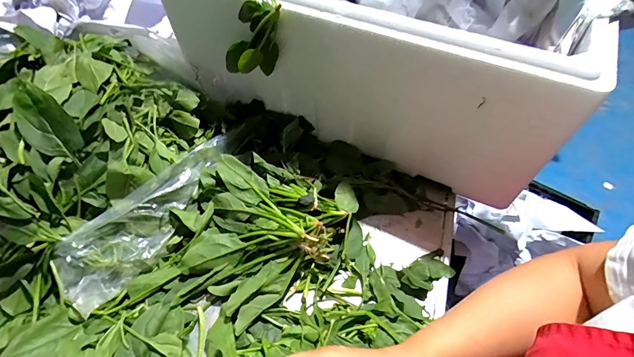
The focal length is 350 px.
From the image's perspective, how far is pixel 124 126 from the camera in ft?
1.654

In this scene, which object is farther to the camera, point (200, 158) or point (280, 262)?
point (200, 158)

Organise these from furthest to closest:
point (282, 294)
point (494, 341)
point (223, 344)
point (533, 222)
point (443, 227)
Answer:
point (533, 222) > point (443, 227) > point (282, 294) > point (223, 344) > point (494, 341)

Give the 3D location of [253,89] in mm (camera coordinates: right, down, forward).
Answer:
(-105, -148, 581)

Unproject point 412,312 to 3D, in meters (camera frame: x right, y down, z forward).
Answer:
(0.125, 0.174, 0.457)

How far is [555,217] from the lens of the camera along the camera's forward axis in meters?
1.082

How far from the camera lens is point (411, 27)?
0.396 metres

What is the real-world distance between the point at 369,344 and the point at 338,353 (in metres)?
0.162

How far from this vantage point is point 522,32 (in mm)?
605

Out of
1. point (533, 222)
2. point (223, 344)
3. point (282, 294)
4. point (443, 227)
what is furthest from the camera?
point (533, 222)

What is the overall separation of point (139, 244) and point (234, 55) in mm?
298

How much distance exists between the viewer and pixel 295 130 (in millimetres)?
583

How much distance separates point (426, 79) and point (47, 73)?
1.736ft

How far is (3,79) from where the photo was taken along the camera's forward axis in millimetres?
499

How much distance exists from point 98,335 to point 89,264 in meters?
0.090

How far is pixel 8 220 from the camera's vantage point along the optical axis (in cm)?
43.6

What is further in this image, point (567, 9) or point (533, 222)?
point (533, 222)

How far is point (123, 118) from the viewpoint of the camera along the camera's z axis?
1.650ft

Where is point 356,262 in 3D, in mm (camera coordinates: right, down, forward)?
(55, 118, 493)

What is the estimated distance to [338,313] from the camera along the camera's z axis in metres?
0.445

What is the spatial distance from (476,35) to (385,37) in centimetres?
9.8

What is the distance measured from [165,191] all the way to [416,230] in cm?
37.4
